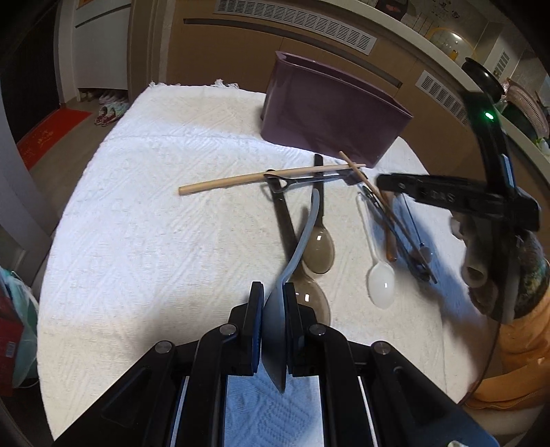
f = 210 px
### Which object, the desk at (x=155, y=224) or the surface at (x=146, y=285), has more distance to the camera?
The desk at (x=155, y=224)

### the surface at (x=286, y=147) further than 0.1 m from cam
Yes

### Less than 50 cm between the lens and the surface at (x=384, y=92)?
Yes

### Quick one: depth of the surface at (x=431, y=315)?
17.9 cm

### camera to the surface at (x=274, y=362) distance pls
8.7 cm

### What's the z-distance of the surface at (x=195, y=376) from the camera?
5.0 cm

